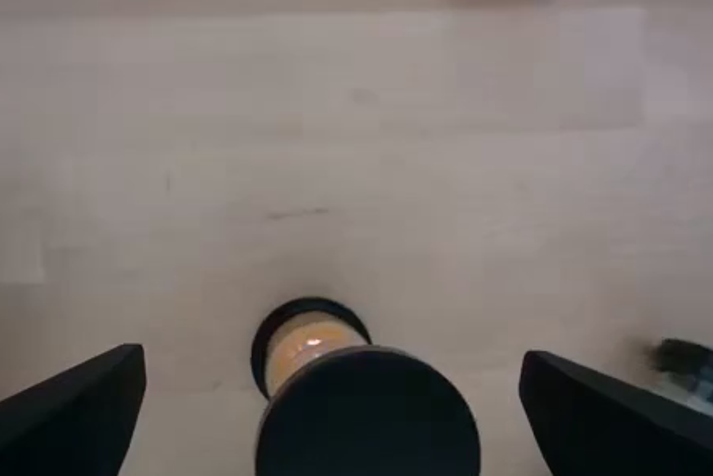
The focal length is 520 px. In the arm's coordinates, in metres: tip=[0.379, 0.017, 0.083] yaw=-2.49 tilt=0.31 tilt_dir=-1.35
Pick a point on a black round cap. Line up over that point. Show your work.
Black round cap: at (367, 444)
Going straight down, the gripper lands at: (329, 369)
Error right in the picture ≈ 0.007 m
Error up in the picture ≈ -0.015 m
Picture right, in the arm's axes = (cos(yaw), sin(yaw)) = (cos(-2.49), sin(-2.49)) = (-0.795, -0.606)
Picture up, in the arm's axes = (-sin(yaw), cos(yaw)) = (0.606, -0.795)
Move = error right × picture right + error up × picture up = 0.007 × (-0.795, -0.606) + (-0.015) × (0.606, -0.795) = (-0.015, 0.008) m
New position = tip + move = (0.379, 0.017) + (-0.015, 0.008) = (0.364, 0.025) m
Distance to move = √((-0.015)² + 0.008²) = 0.017 m
Lined up already (within 0.02 m)? 0.017 < 0.02, so yes
